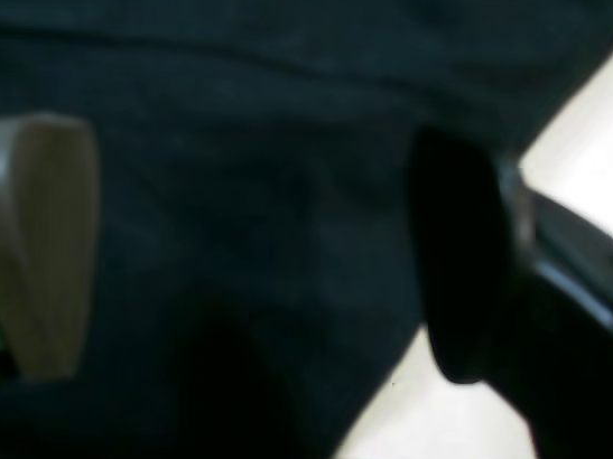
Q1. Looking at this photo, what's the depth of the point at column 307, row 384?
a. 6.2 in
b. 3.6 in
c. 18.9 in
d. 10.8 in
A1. a. 6.2 in

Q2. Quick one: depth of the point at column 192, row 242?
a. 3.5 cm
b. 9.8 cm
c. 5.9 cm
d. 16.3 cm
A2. d. 16.3 cm

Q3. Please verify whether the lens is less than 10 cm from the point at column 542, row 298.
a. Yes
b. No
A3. a. Yes

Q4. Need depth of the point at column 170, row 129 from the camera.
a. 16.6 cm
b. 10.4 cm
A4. a. 16.6 cm

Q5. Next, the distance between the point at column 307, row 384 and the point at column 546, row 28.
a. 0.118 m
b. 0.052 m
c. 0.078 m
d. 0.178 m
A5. a. 0.118 m

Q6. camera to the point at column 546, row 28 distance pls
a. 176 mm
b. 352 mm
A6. a. 176 mm

